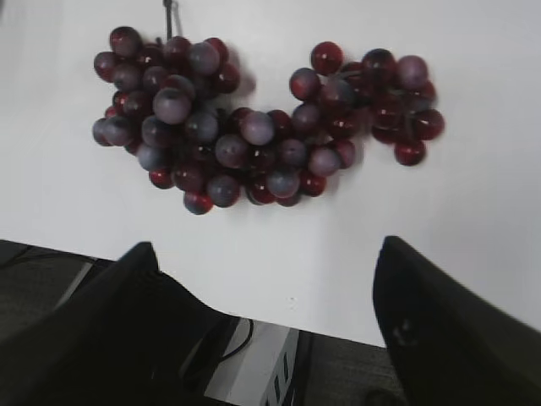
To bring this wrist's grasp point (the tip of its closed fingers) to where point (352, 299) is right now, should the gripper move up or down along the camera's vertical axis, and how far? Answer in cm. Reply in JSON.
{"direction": "down", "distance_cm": 4.9}

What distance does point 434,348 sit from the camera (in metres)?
0.085

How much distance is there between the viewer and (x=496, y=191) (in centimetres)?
24.9

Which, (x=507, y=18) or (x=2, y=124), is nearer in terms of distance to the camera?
(x=507, y=18)

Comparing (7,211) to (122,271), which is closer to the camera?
(122,271)

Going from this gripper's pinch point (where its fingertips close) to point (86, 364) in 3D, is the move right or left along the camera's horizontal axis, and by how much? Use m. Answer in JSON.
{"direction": "left", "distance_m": 0.033}

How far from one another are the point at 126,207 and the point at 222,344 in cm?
48.0

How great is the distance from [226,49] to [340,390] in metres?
1.233

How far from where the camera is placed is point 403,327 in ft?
0.332

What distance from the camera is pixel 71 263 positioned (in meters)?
1.282

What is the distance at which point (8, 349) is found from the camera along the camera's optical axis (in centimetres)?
7.0

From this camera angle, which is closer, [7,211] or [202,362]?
[7,211]

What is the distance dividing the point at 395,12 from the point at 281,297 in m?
0.194

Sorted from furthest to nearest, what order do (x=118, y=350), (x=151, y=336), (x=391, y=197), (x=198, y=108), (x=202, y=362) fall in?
(x=202, y=362) > (x=391, y=197) > (x=198, y=108) > (x=151, y=336) > (x=118, y=350)

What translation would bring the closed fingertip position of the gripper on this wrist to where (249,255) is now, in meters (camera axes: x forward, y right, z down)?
(0.164, -0.014, 0.022)

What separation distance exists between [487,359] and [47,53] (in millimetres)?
308

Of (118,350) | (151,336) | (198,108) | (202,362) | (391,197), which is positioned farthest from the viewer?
(202,362)

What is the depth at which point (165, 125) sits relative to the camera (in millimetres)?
213

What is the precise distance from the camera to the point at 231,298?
0.294 m

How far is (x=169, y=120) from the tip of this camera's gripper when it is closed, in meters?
0.115

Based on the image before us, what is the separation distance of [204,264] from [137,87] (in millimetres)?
128

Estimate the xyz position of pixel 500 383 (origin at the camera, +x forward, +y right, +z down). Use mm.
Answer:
(62, 34, 29)

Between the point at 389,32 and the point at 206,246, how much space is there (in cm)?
18.0

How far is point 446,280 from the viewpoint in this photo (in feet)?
0.308

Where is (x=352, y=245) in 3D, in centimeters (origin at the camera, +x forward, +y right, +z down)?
(27.1, 5.3, 3.8)

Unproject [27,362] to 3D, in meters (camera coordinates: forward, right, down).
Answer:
(0.066, -0.038, 0.027)

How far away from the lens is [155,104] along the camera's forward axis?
0.204 m
